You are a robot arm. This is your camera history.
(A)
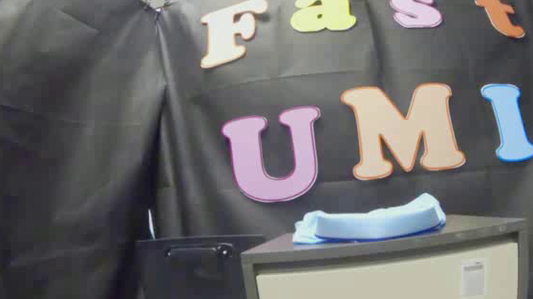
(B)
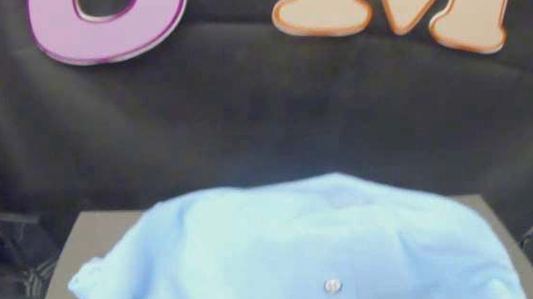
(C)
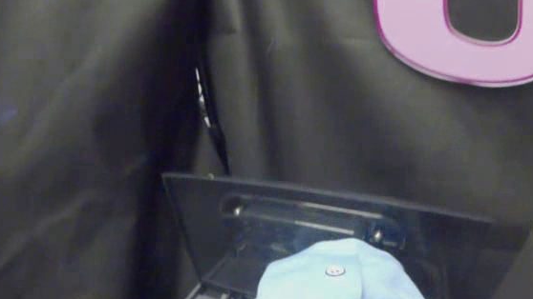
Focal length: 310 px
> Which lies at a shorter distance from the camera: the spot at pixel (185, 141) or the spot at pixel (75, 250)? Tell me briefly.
The spot at pixel (75, 250), it seems.
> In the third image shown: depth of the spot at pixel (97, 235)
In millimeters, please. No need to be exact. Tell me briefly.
Roughly 371 mm.
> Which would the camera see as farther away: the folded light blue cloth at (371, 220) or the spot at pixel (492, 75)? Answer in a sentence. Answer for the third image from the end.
The spot at pixel (492, 75) lies farther out.
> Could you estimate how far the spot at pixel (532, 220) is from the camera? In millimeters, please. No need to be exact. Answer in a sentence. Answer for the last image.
I'd say 353 mm.
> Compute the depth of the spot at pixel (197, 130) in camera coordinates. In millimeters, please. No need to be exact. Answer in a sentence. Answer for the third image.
Its depth is about 527 mm.
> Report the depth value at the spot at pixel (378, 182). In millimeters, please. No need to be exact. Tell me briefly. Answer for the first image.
Roughly 802 mm.
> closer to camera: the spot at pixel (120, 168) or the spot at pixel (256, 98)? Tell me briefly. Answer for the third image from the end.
the spot at pixel (120, 168)
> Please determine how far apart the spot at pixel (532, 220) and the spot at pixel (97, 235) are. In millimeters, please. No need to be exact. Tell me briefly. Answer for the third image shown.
Approximately 658 mm.
